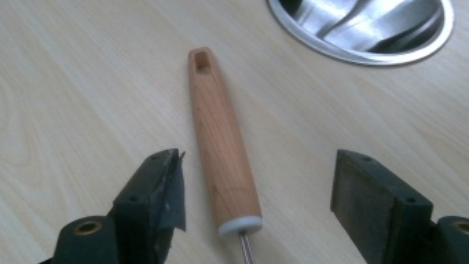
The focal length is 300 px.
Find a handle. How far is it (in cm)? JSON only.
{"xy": [222, 150], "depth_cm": 14.6}
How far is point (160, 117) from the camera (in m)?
0.179
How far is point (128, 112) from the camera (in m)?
0.180
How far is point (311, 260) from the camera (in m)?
0.146
